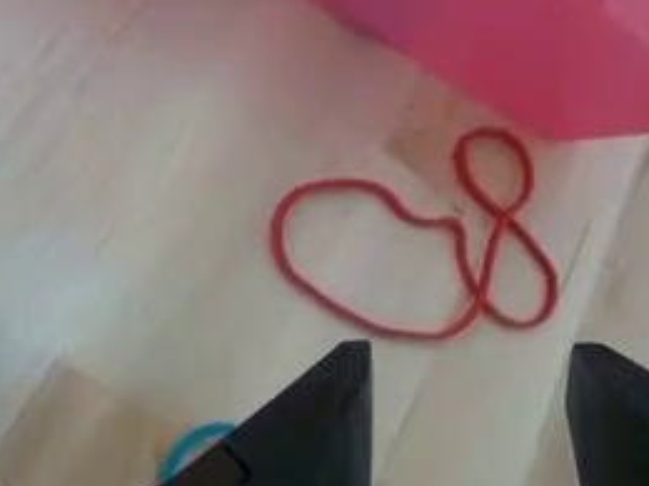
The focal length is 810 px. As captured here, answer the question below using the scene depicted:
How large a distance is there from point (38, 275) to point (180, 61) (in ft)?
0.205

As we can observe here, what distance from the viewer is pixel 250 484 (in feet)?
0.223

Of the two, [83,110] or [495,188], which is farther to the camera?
[495,188]

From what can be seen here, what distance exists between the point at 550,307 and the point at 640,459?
0.574ft

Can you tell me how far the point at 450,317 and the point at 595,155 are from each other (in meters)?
0.085

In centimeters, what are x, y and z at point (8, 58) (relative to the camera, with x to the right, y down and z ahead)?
(-6.9, -4.1, 18.5)

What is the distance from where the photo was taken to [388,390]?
0.719 ft

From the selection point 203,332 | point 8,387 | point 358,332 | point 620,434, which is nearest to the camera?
point 620,434

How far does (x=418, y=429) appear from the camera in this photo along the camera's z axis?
0.222m

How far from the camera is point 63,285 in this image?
0.184 meters

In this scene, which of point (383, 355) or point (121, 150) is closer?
point (121, 150)

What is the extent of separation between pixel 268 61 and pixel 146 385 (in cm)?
8.8

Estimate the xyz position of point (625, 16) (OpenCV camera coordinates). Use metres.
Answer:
(0.106, -0.080, 0.275)

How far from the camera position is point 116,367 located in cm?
18.7

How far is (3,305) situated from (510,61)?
13.9 centimetres

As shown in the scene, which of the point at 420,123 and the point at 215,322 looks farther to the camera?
the point at 420,123

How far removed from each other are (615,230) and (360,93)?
106 mm

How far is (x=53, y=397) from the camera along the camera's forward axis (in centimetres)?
18.0

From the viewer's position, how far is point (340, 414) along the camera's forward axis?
82 mm

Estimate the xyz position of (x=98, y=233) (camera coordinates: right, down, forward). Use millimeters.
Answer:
(-51, -2, 189)

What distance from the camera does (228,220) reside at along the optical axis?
204mm

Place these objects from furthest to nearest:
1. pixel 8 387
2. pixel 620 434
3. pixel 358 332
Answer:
pixel 358 332 → pixel 8 387 → pixel 620 434

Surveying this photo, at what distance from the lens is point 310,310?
211mm
